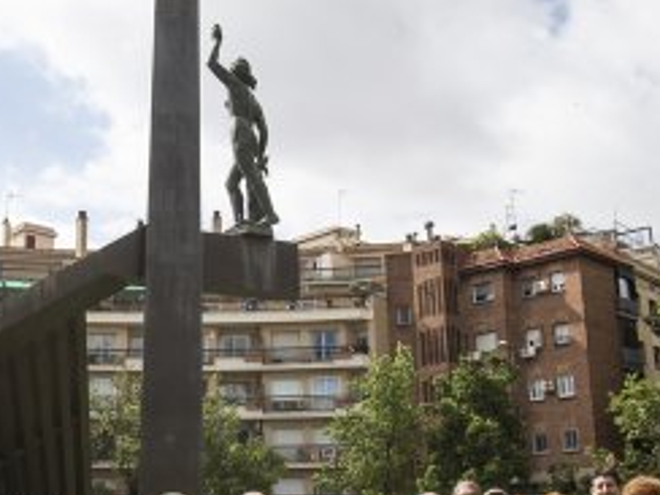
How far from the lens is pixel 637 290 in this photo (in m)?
56.8

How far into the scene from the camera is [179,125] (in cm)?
1474

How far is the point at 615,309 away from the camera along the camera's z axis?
54.2 meters

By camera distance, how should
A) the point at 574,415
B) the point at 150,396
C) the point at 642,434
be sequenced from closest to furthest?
the point at 150,396 < the point at 642,434 < the point at 574,415

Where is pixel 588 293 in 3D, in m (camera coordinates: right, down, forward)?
(10.96, 2.05, 52.70)

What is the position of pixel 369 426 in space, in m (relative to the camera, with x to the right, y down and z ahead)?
(1.40, 6.65, 43.75)

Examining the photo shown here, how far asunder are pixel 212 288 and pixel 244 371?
41.7 m

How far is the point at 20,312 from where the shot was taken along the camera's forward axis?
44.8 ft

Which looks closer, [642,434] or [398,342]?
[642,434]

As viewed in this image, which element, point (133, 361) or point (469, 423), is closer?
point (469, 423)

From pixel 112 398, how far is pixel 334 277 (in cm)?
1764

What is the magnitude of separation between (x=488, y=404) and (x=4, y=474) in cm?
3080

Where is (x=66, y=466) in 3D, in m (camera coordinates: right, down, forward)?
(-3.91, 3.27, 16.86)

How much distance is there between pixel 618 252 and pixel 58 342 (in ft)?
149

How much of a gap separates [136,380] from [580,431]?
18.7 meters

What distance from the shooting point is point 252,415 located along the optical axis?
55424 millimetres

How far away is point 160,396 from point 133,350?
43958mm

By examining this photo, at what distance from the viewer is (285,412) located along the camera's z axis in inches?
2197

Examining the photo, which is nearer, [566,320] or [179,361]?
[179,361]

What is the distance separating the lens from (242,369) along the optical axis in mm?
56472

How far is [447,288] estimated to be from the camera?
55.1m

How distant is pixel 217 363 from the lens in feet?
185

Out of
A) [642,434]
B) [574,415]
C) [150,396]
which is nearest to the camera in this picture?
[150,396]
